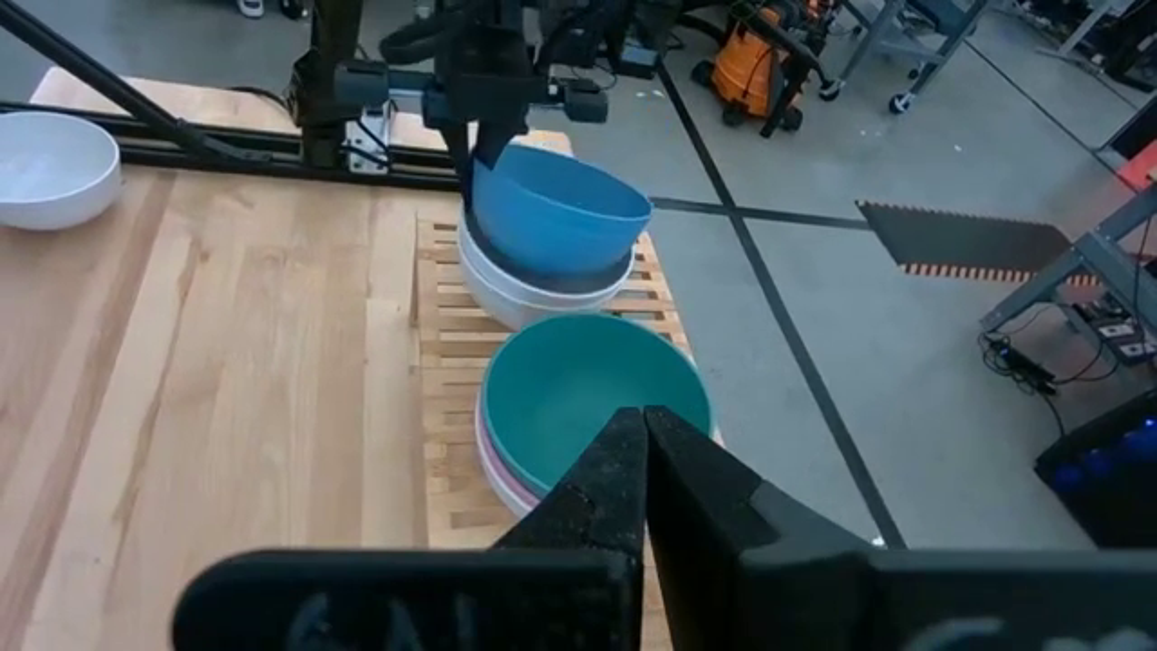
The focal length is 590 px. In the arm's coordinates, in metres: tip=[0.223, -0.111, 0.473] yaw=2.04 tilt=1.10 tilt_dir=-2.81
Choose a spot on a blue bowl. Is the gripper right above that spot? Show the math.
Blue bowl: pixel (550, 207)
Spot straight below the gripper: below the picture
Error right in the picture ≈ 0.013 m
Error up in the picture ≈ 0.284 m
Picture right, in the arm's axes = (cos(yaw), sin(yaw)) = (cos(2.04), sin(2.04)) = (-0.452, 0.892)
Picture up, in the arm's axes = (-sin(yaw), cos(yaw)) = (-0.892, -0.452)
Move = error right · picture right + error up · picture up = 0.013 · (-0.452, 0.892) + 0.284 · (-0.892, -0.452) = (-0.259, -0.117) m
Goal = tip + move = (0.223, -0.111) + (-0.259, -0.117) = (-0.036, -0.228) m
Length of the move = √((-0.259)² + (-0.117)²) = 0.284 m
Lined up (within 0.02 m)? 0.284 ≥ 0.02, so no
